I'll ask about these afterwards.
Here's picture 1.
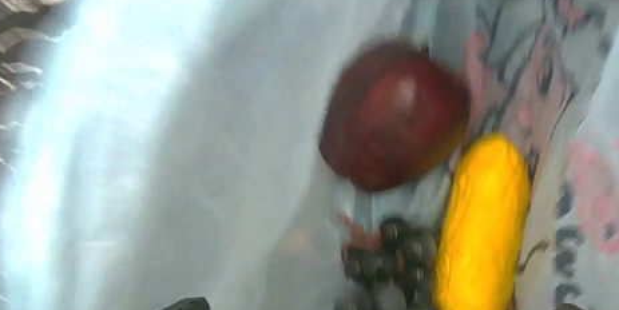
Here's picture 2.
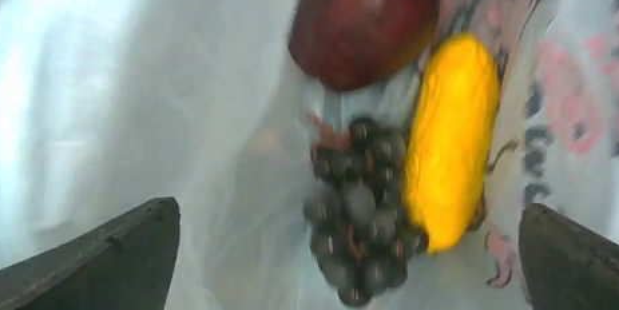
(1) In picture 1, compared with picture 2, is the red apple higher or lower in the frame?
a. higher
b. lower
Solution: b
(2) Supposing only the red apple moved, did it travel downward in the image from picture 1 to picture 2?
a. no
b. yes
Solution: a
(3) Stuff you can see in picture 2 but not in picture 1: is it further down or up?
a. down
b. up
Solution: a
